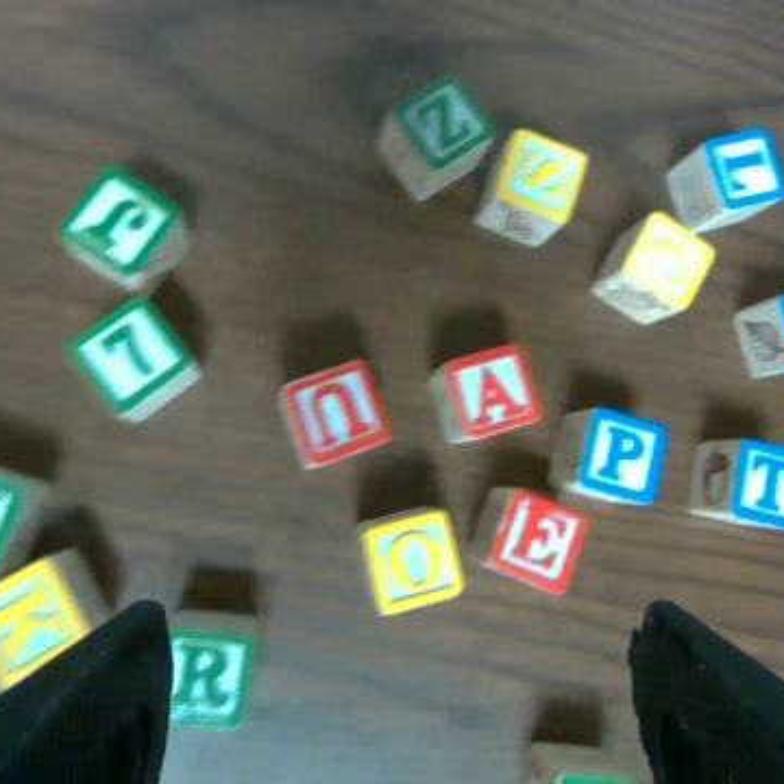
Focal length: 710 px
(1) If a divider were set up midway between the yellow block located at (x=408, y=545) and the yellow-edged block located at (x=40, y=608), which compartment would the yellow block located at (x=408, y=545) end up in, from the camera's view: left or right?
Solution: right
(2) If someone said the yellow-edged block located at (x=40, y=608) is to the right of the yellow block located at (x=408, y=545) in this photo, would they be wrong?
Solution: yes
